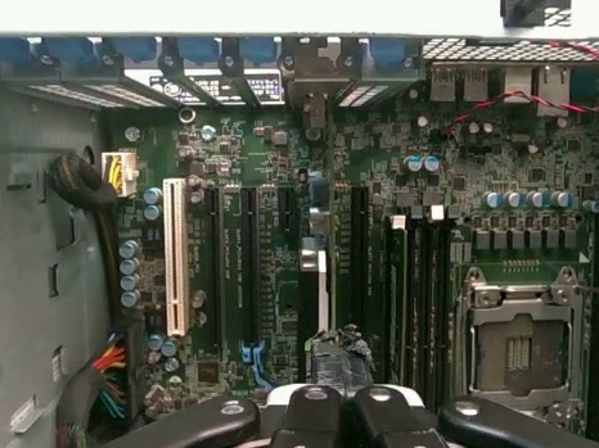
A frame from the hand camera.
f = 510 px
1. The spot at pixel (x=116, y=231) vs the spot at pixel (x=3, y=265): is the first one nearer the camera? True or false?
False
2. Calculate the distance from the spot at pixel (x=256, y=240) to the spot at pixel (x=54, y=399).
12.3 cm
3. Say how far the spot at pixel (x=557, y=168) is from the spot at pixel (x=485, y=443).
23.3 cm
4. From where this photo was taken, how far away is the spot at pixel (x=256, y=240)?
28.7 cm
